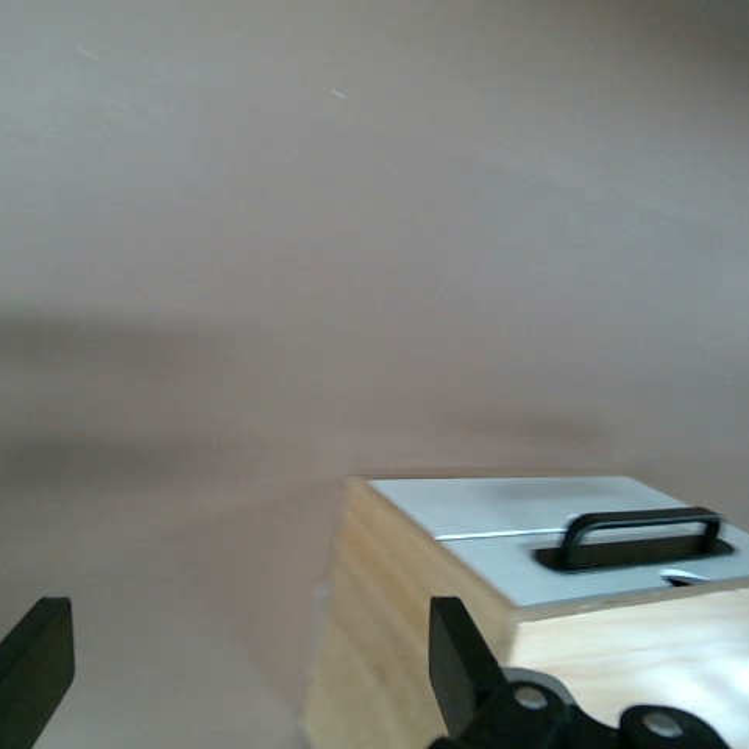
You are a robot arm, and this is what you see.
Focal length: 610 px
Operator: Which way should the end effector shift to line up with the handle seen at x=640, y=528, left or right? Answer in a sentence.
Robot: Aligning the TCP with the handle seen at x=640, y=528 requires a shift to the right.
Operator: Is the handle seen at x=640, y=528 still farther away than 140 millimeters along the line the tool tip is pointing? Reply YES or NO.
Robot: YES
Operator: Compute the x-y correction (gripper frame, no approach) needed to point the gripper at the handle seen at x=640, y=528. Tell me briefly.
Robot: Move 258 millimeters right and 65 millimeters down.
